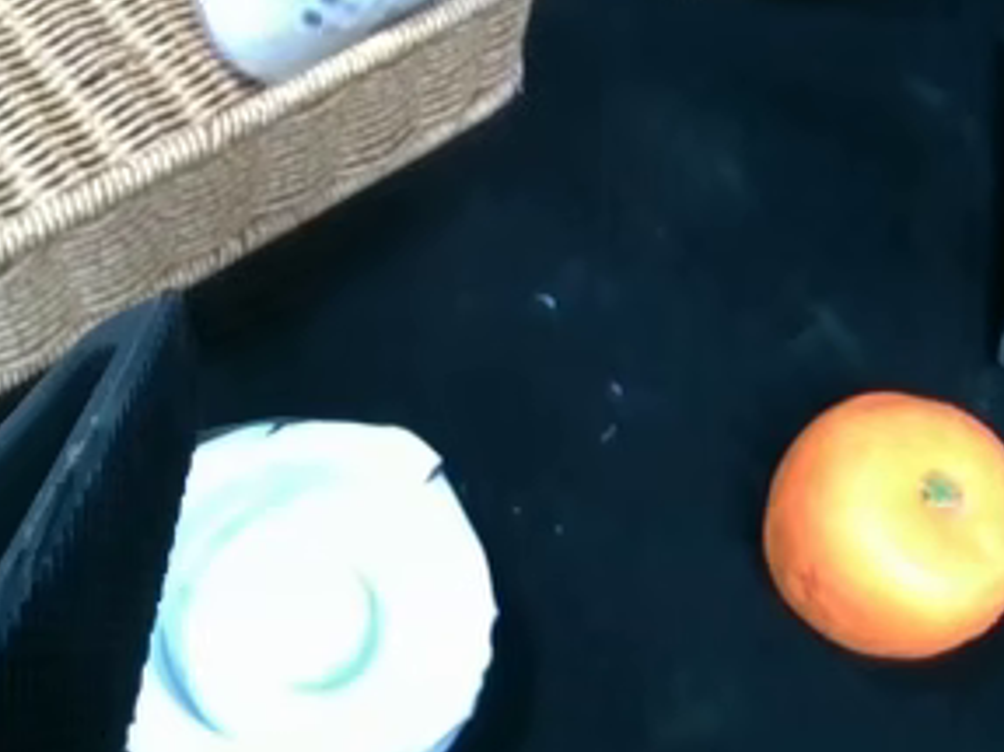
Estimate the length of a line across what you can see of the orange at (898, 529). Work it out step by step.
Physical size ≈ 7.2 cm
Endpoints: (829, 634), (971, 421)
Size in the image = √((971 - 829)² + (634 - 421)²) = 256 px
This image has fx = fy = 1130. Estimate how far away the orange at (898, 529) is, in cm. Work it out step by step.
Depth = focal length × physical size / size in the image = 1130 × 7.2 / 256 = 31.8 cm
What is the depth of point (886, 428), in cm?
31.7
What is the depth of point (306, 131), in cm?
33.7
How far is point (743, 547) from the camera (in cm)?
34.3
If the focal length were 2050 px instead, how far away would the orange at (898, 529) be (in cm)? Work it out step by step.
Depth = focal length × physical size / size in the image = 2050 × 7.2 / 256 = 57.7 cm
